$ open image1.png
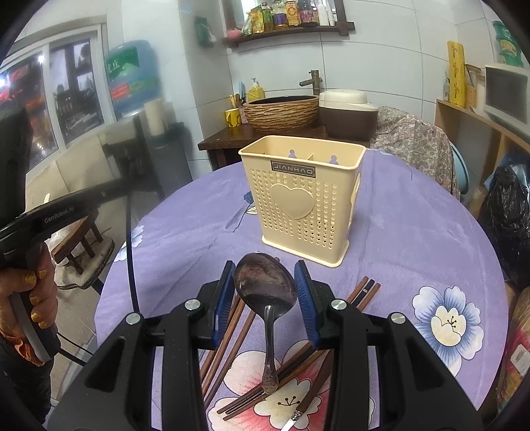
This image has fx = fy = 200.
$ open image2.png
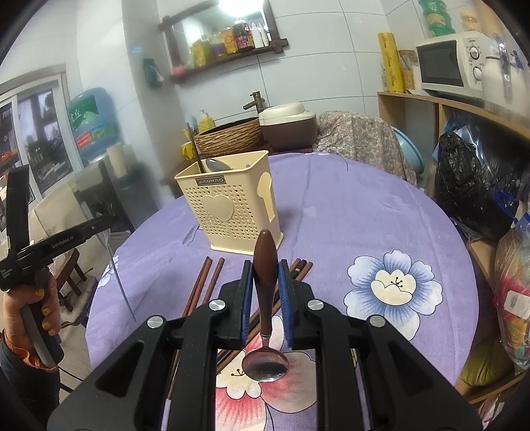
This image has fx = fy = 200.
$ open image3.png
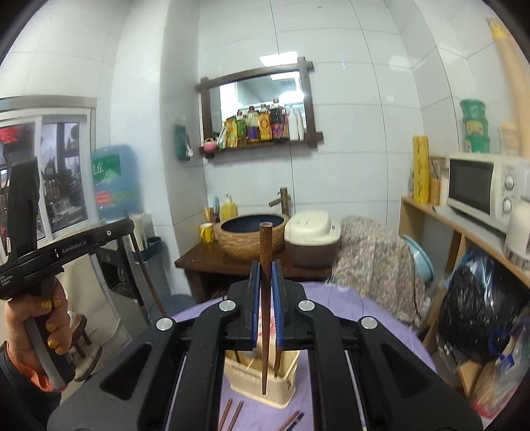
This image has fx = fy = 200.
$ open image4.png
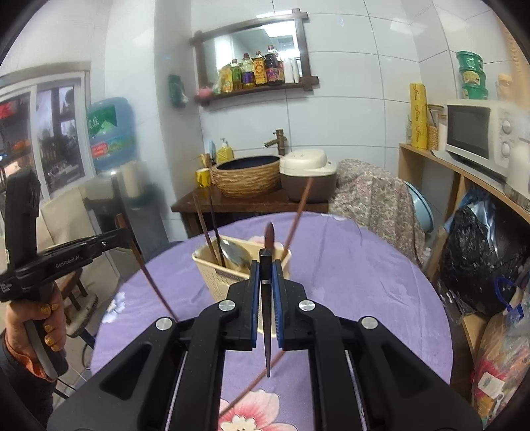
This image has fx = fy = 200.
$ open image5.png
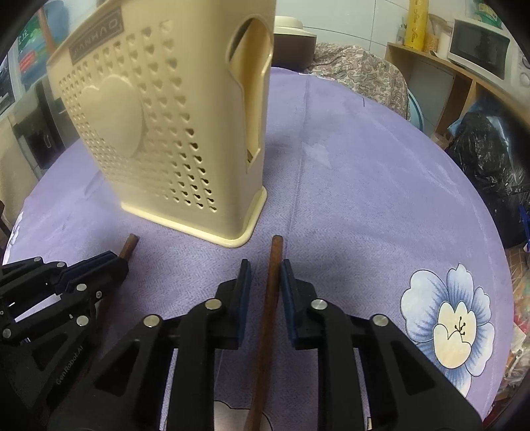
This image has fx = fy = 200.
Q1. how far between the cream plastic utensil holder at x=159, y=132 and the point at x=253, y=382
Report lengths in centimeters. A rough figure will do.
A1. 13 centimeters

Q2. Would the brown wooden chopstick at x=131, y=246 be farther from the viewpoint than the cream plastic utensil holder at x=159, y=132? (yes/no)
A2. yes

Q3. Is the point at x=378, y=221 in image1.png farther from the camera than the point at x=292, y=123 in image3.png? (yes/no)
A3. no

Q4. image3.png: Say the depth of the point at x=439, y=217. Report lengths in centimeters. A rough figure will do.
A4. 63 centimeters

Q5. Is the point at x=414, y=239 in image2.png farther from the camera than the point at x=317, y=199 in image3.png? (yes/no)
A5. no

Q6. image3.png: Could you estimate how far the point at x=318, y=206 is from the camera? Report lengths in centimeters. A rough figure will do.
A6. 121 centimeters

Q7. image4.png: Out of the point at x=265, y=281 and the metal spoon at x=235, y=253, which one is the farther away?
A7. the metal spoon at x=235, y=253

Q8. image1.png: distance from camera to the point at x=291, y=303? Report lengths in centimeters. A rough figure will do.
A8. 11 centimeters

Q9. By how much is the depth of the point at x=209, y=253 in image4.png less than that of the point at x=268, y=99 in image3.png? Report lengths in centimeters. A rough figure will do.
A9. 79 centimeters

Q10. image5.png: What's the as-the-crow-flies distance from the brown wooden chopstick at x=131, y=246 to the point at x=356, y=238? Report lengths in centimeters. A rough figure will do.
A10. 17 centimeters

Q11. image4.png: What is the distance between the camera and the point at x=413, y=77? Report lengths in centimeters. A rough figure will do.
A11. 78 centimeters

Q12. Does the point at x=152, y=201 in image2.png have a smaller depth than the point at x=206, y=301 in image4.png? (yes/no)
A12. no

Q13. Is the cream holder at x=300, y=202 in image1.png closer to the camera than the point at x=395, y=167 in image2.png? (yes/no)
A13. yes

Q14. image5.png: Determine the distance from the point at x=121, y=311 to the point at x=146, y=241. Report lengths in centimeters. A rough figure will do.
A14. 6 centimeters

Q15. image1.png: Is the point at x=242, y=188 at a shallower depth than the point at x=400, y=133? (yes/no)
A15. yes

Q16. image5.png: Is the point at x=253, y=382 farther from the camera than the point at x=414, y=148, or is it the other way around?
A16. the point at x=414, y=148

